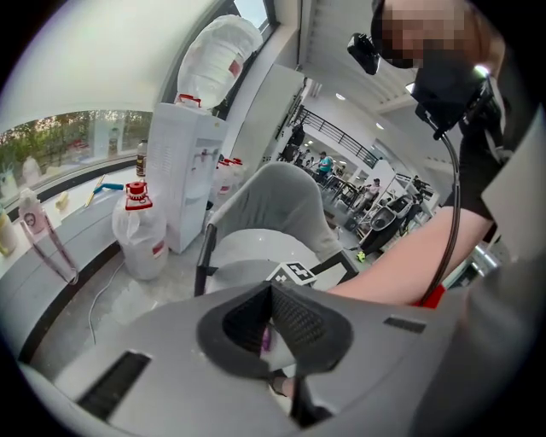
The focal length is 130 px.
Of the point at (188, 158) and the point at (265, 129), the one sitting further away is the point at (265, 129).
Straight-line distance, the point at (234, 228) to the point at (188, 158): 14 in.
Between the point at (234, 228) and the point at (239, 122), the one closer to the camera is the point at (234, 228).
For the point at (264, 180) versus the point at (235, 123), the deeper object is the point at (235, 123).
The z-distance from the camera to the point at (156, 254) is 21 in.
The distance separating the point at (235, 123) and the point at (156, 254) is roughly 66 in.
